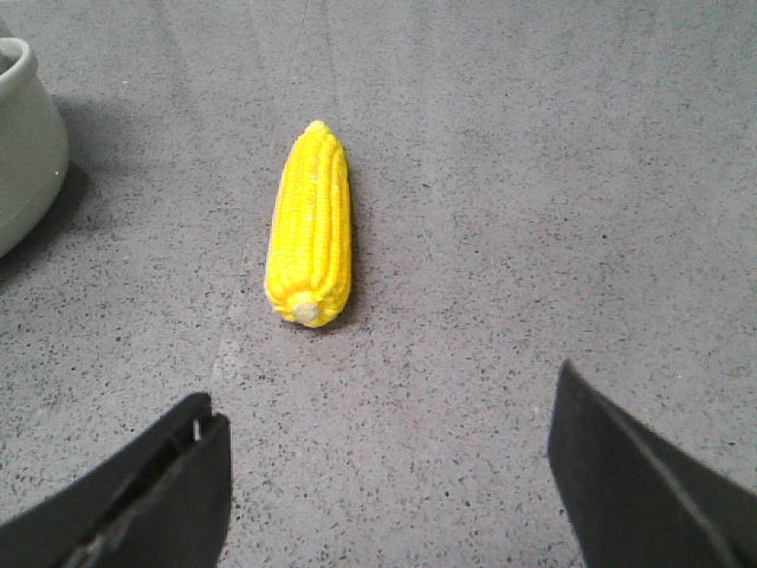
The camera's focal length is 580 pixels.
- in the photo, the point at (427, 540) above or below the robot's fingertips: below
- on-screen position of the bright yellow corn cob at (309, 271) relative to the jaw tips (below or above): above
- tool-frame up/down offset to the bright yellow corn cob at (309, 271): 1.6 in down
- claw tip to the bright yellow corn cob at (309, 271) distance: 8.0 in
